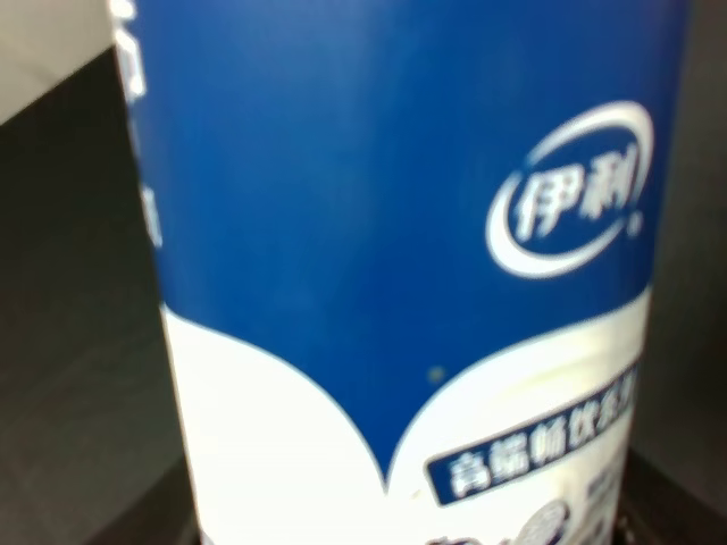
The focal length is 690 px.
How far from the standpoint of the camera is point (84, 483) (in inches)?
16.59

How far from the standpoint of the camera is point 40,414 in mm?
432

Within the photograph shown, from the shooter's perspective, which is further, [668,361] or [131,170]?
[131,170]

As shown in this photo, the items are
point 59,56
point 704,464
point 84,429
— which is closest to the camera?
point 704,464

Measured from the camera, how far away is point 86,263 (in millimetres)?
447

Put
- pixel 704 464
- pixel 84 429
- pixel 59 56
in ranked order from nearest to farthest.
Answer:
1. pixel 704 464
2. pixel 84 429
3. pixel 59 56

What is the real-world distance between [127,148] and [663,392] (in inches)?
14.29

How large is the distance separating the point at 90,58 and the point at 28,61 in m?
0.038

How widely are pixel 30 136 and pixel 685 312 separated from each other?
42.9 centimetres

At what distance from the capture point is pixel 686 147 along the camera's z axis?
1.353ft

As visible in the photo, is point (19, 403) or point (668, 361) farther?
point (19, 403)

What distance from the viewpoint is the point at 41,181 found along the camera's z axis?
1.515 feet

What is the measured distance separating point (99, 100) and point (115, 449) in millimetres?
229

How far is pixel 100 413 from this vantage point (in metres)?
0.428

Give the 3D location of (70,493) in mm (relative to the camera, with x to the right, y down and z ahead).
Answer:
(-175, 135, 421)

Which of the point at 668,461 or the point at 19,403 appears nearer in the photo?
the point at 668,461

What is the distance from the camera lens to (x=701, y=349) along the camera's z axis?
391 millimetres

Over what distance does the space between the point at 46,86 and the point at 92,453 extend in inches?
9.67

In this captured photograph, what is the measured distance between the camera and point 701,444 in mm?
384

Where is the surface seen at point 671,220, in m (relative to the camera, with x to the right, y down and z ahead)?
(0.180, -0.028, 0.405)

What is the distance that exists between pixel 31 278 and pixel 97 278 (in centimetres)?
4.4

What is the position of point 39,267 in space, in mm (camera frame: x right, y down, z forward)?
(-208, -1, 450)

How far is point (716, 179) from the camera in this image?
1.330 ft
